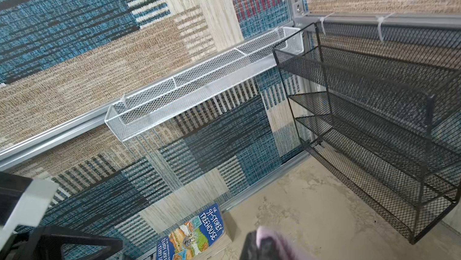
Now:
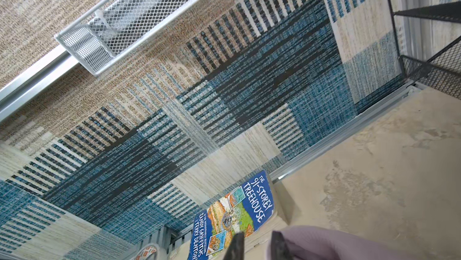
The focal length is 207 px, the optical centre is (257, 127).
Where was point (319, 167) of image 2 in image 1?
[254, 201]
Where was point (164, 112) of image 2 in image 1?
[146, 159]
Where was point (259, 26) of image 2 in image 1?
[222, 109]
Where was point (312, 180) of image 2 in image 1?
[249, 210]
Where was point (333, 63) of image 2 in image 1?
[266, 132]
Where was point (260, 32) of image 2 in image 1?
[222, 112]
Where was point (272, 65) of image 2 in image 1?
[228, 131]
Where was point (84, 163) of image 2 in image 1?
[67, 197]
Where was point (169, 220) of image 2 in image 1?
[128, 248]
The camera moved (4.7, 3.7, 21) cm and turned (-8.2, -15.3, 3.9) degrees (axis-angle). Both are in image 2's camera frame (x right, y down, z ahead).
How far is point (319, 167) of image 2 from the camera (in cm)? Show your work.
Match in image 1: (254, 201)
Lens distortion: small, but non-square pixels can throw off triangulation
Estimated depth ≈ 42.1 cm
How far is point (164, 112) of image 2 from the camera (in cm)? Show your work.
Match in image 1: (146, 159)
Lens distortion: small
With the camera's turn undone = (146, 159) rotated by (8.2, 15.3, -3.9) degrees = (212, 132)
Disparity in x = 212 − 164 = 48 px
Pixels from centre = 212 − 257 = -45 px
Depth = (focal length × move right − pixels from centre × move ahead) / disparity = (207 × 4.7 − (-45) × 21) / 48 = (972.9 − (-945)) / 48 = 1917.9 / 48 = 40.0 cm
